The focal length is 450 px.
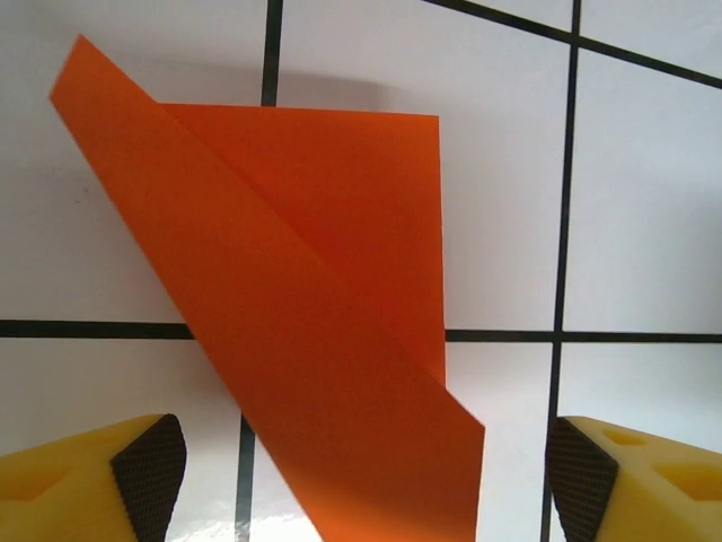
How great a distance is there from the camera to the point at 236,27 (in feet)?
0.37

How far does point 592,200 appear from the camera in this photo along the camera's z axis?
0.15m

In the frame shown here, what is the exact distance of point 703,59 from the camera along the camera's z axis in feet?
0.56

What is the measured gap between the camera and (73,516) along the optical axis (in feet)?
0.20

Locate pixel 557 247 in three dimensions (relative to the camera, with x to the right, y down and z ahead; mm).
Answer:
(66, -9, 148)

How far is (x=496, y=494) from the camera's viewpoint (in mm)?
142

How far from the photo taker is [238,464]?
0.12 m

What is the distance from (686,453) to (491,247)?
0.254ft

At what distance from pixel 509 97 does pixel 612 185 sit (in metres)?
0.05

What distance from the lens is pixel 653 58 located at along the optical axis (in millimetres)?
162

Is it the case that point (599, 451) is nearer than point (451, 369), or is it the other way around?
point (599, 451)

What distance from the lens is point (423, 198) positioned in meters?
0.11

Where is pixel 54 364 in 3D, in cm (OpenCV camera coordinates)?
(-6.9, 2.1, 10.1)

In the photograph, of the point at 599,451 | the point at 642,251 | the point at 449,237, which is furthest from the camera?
the point at 642,251

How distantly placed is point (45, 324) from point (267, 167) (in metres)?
0.06

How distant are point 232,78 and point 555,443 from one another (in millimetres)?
113

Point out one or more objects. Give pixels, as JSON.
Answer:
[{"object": "paper plane", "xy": [328, 339]}]

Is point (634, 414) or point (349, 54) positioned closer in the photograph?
point (349, 54)
